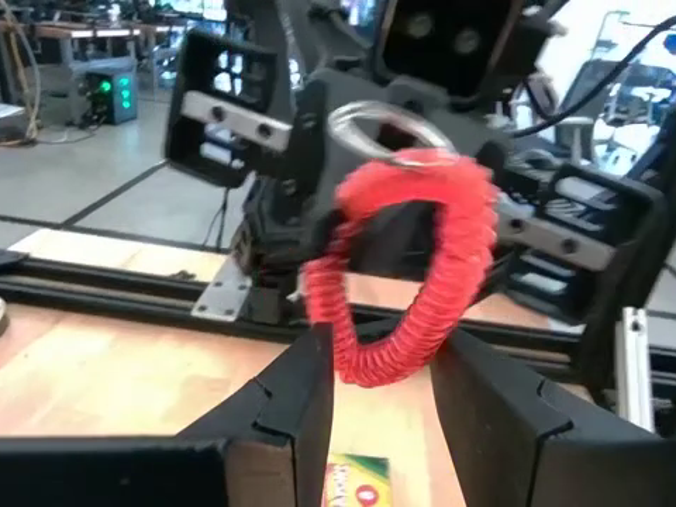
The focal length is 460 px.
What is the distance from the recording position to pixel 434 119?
0.510ft

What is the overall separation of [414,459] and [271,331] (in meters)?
0.207

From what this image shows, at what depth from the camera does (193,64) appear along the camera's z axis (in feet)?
0.589

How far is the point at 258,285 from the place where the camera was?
1.667 ft

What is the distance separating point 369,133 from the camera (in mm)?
151

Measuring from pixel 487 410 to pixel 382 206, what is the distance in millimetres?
47

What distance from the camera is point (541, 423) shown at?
2.41 inches

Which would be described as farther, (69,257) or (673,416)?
(69,257)

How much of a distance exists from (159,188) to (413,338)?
3400 mm

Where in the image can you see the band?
(426, 268)

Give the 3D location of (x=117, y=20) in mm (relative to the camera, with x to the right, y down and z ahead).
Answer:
(-2274, -2405, 4679)

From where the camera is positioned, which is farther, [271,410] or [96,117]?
[96,117]

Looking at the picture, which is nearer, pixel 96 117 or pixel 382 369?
pixel 382 369

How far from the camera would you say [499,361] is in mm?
83

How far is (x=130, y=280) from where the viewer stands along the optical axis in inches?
22.53

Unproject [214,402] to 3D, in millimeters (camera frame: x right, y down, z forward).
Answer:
(-117, 141, 429)

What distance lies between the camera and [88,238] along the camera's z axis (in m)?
0.684

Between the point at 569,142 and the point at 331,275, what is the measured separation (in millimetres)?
3590
